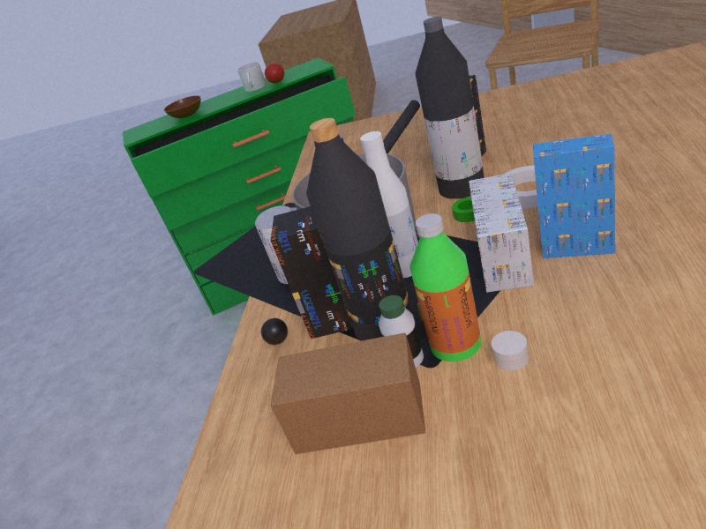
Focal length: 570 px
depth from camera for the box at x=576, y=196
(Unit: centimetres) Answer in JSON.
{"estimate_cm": 77.4}
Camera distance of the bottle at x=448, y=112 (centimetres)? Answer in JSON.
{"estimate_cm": 96.0}
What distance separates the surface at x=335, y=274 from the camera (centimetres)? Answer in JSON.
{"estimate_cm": 74.5}
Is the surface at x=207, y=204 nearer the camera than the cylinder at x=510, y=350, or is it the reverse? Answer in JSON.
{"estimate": "cylinder at x=510, y=350"}
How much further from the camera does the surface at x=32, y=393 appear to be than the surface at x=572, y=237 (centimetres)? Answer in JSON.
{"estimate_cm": 133.4}
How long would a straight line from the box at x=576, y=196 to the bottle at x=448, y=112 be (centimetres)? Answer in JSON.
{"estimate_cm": 28.7}
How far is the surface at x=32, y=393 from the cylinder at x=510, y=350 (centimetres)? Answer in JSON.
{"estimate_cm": 206.7}
